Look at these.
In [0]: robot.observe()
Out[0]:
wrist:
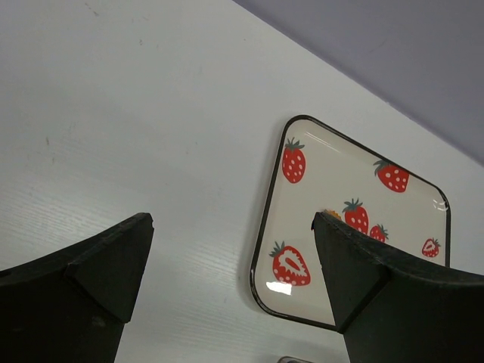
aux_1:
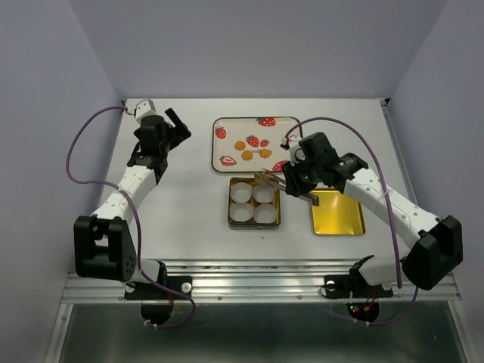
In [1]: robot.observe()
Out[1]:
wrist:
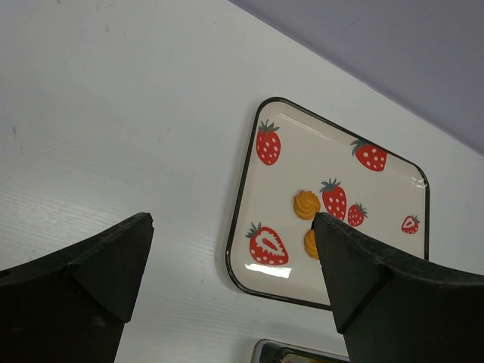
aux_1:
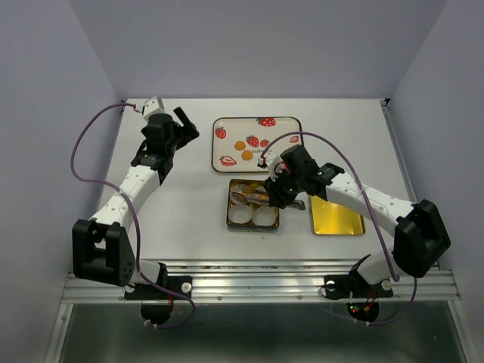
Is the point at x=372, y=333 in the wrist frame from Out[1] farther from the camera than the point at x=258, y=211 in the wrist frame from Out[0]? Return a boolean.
False
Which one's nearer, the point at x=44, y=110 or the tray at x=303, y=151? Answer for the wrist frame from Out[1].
point at x=44, y=110
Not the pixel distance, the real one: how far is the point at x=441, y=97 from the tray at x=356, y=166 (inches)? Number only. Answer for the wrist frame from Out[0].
8.1
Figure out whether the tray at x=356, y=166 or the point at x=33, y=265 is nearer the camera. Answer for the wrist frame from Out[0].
point at x=33, y=265
